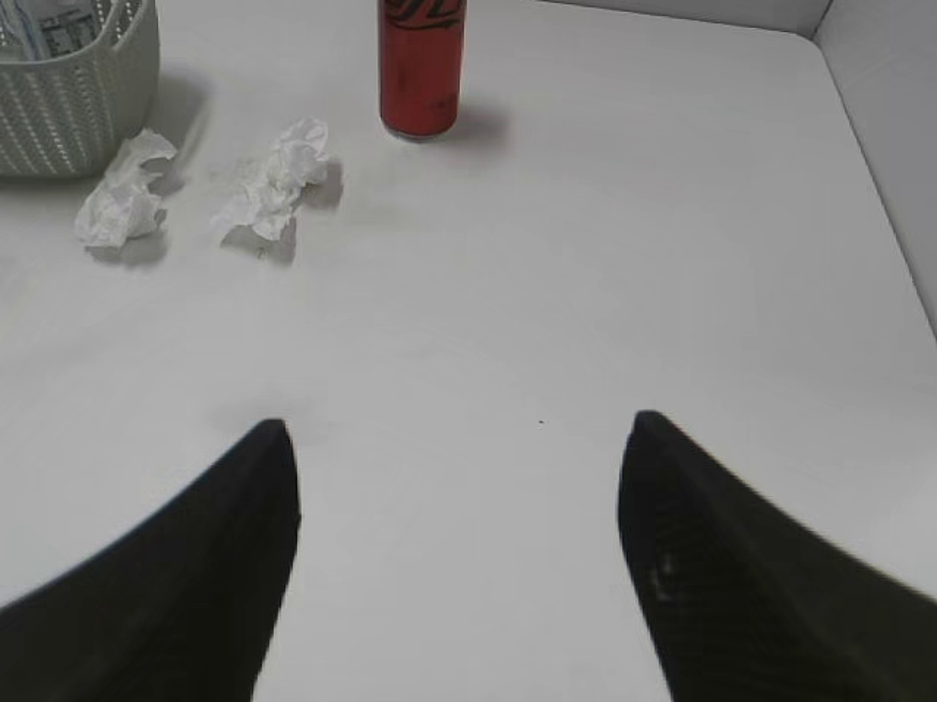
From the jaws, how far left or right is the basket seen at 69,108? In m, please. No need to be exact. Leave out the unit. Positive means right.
-0.22

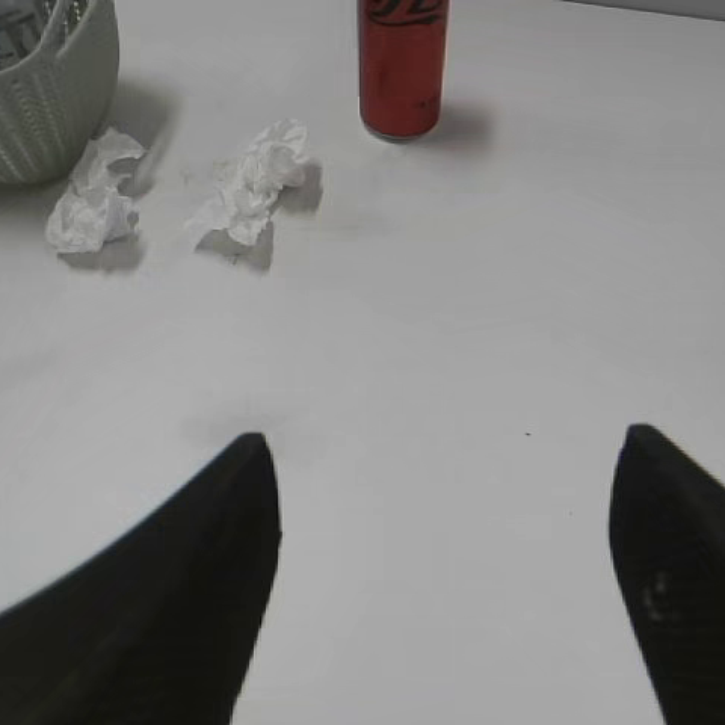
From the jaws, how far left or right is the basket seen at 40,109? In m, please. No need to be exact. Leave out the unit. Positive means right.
-0.22

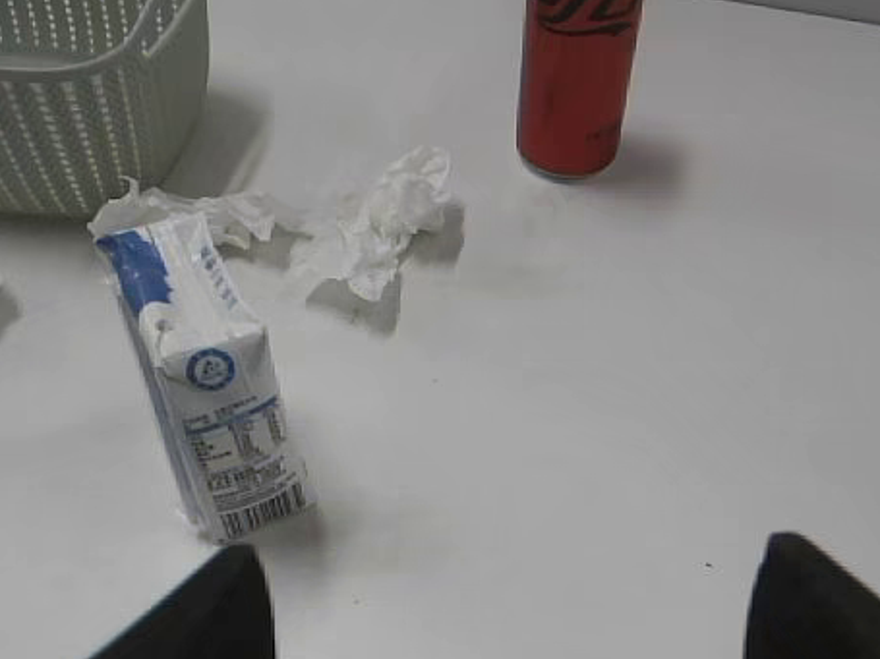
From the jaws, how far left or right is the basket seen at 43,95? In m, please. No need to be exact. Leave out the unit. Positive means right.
-0.19

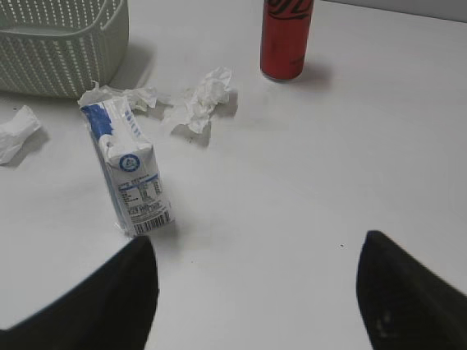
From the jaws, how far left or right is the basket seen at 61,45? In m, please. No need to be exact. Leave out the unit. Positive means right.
-0.19

